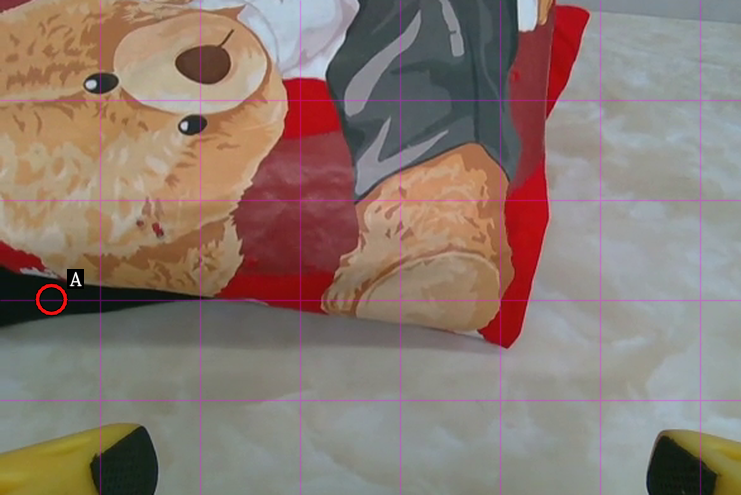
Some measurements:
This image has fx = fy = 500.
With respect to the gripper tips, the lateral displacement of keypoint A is 12.5cm left.
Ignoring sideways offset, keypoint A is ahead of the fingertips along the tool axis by 8.4cm.
